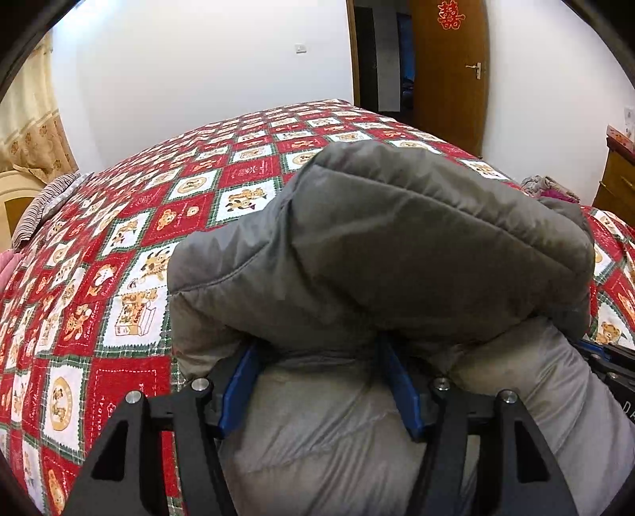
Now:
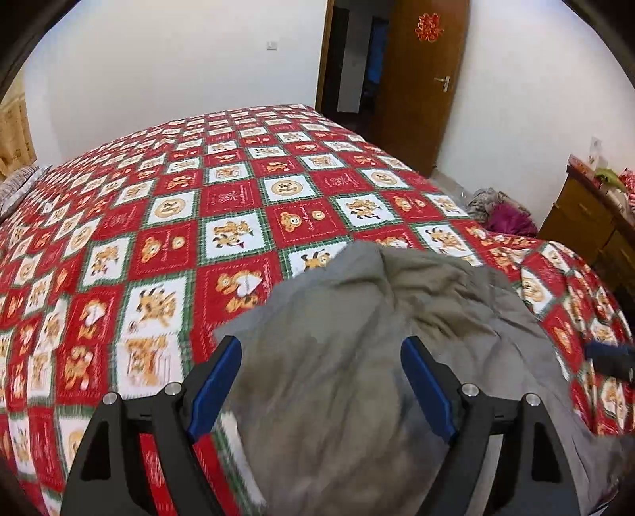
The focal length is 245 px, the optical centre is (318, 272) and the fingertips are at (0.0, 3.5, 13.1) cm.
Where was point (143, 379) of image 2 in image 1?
[128, 328]
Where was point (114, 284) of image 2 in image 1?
[128, 250]
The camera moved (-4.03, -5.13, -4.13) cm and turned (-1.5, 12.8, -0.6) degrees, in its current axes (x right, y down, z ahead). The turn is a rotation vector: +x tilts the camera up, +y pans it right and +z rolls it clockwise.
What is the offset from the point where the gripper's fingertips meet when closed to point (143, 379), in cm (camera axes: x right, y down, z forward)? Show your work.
Same point in image 1: (128, 328)
Lens distortion: too large to triangulate
Depth ≈ 16.1 cm
Right of the camera ≈ -15.5 cm
Down from the camera ≈ 9.5 cm
From the fingertips = (right, down, depth) − fingertips = (-15.5, 9.5, 16.1) − (0.0, 3.5, 13.1) = (-15.5, 6.0, 3.0) cm
Between the fingers? no
